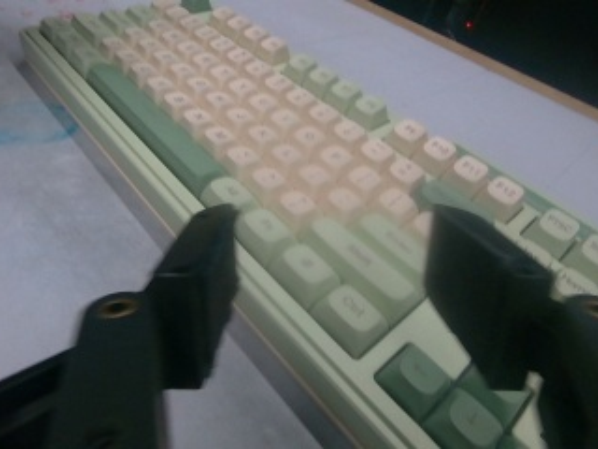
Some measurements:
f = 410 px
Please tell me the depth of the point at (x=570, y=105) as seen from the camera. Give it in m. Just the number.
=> 0.391
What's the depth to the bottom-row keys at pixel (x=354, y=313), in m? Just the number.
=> 0.138
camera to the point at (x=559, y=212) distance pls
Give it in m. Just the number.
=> 0.181
